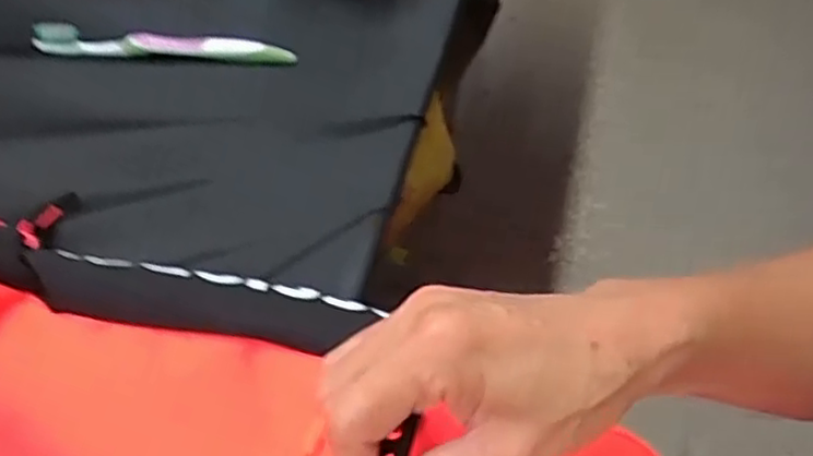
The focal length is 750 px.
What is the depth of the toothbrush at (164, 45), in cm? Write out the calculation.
Edge pixels: (30, 37), (298, 60)
Physical size across the line of sight ≈ 19.6 cm
Apparent size = √((298 - 30)² + (60 - 37)²) = 269 px
Distance from the camera = focal length × physical size / apparent size = 750 × 19.6 / 269 = 54.6 cm
